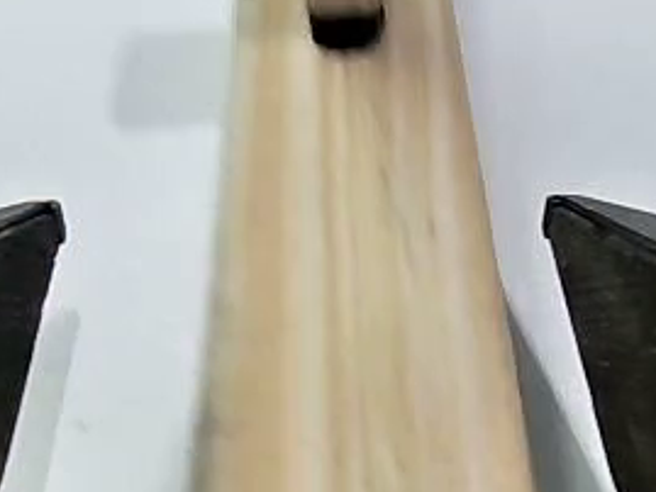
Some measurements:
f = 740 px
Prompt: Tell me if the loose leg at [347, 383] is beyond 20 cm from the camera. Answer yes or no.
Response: no

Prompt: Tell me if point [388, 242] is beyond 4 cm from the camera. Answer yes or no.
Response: yes

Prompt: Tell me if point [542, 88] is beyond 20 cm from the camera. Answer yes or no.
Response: no

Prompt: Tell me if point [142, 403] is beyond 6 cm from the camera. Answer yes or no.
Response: yes

